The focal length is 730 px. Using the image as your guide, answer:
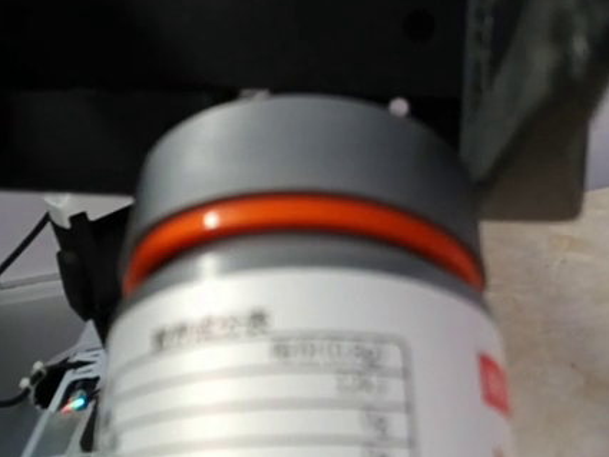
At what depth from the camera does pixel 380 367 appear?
70 mm

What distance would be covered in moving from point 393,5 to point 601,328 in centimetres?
42.6

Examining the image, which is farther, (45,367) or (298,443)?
(45,367)

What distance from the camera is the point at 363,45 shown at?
131 millimetres

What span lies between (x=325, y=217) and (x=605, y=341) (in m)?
0.456

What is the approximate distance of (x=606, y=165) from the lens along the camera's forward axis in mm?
731

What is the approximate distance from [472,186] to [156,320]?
47mm

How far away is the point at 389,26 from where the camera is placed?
0.428 ft

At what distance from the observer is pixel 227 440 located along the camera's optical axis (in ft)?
0.213

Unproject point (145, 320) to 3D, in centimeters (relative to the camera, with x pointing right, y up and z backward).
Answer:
(-1.7, -1.0, -7.7)

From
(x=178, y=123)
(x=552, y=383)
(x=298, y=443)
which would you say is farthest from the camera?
(x=552, y=383)

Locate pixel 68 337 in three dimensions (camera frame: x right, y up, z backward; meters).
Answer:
(-0.216, -0.101, -0.650)

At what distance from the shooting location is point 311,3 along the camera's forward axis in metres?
0.130

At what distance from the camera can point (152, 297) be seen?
78mm

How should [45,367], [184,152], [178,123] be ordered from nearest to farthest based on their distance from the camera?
[184,152]
[178,123]
[45,367]

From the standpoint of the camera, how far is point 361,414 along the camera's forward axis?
6.7 cm

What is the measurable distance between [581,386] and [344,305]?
1.384ft

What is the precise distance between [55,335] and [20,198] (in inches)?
6.46

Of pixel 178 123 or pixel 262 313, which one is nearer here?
pixel 262 313

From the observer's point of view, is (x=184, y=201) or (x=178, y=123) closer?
(x=184, y=201)

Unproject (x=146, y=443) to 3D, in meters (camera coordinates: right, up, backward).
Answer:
(-0.015, -0.021, -0.070)

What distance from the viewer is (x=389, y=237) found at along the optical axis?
8.0 cm
